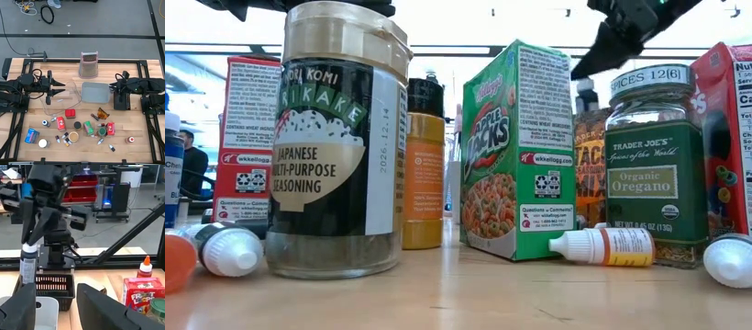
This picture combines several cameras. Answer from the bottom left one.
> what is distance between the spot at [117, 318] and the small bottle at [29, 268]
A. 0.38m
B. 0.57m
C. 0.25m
A. 0.38m
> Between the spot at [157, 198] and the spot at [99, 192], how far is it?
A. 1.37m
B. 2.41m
A. 1.37m
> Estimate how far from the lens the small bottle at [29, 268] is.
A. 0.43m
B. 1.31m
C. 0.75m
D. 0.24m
A. 0.43m
